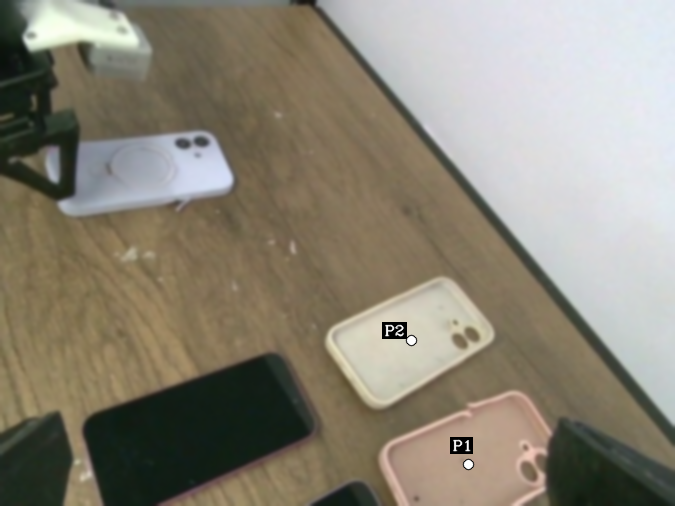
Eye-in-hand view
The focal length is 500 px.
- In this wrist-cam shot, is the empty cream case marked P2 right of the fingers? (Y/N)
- Y
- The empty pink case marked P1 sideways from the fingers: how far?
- Something like 0.119 metres to the right.
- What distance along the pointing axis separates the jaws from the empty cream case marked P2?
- About 0.290 metres along the axis.
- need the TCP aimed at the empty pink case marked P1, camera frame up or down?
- The answer is down.
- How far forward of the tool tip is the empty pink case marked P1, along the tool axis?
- 0.209 metres.
